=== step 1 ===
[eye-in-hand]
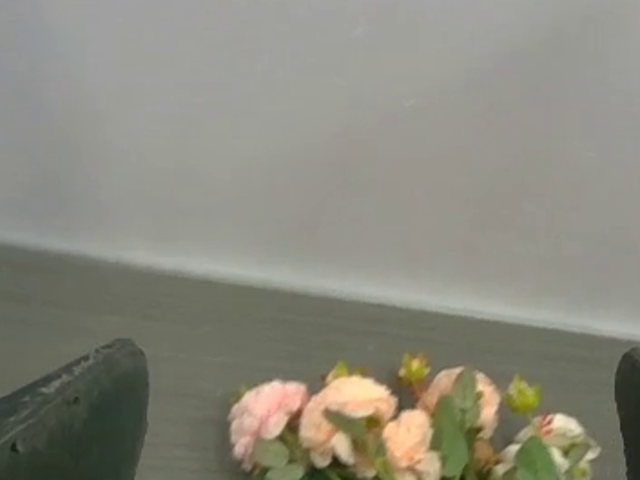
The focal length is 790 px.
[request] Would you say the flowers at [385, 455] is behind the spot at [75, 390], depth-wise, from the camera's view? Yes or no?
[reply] yes
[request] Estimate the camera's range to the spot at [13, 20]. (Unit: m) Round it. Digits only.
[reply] 0.69
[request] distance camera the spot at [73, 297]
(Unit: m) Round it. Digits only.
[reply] 0.77
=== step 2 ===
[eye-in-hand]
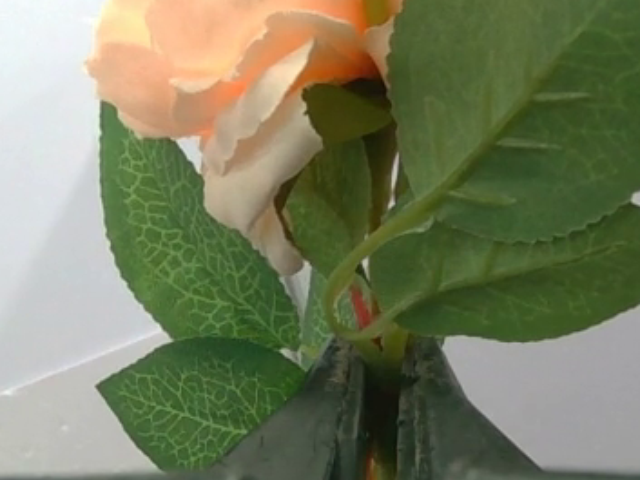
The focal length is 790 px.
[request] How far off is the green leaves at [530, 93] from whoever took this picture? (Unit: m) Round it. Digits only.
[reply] 0.08
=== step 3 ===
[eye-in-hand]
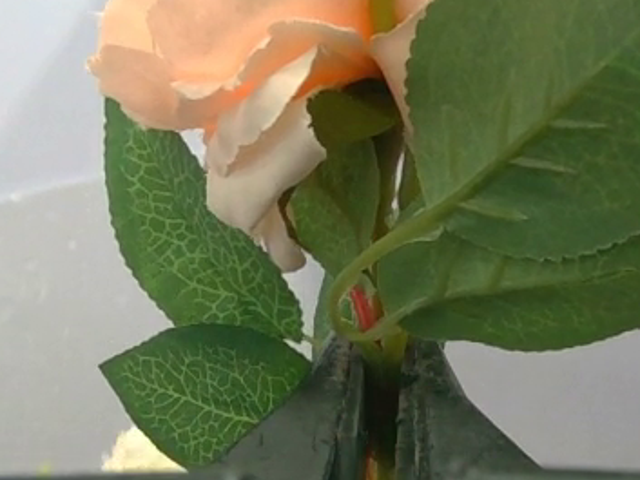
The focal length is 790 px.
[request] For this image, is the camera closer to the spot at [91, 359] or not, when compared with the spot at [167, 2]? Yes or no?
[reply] no
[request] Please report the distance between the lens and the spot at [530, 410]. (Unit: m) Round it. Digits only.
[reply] 0.72
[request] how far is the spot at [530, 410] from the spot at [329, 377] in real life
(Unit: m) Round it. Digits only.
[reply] 0.65
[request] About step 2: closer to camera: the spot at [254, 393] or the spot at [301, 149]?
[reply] spot at [301, 149]
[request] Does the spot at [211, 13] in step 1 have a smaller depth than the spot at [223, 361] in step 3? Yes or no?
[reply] no
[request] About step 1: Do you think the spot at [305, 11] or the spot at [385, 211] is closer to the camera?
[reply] spot at [305, 11]
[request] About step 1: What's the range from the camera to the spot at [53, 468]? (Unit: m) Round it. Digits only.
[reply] 0.11
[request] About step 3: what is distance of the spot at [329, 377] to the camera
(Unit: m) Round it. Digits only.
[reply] 0.12
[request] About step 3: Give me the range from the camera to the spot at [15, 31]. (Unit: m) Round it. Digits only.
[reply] 0.68
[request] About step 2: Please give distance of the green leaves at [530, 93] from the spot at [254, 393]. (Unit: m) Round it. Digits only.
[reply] 0.07
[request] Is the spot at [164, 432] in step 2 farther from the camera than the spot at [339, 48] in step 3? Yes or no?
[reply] yes
